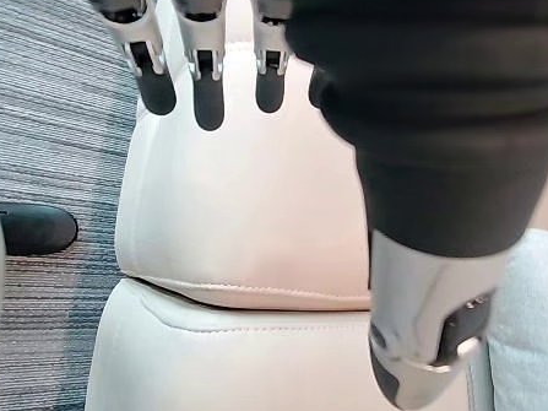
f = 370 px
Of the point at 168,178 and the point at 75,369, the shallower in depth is the point at 168,178.
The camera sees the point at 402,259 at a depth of 64 mm.
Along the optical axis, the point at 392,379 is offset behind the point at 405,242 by 24 mm.
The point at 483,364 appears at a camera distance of 325 mm.
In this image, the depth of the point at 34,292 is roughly 503 mm.
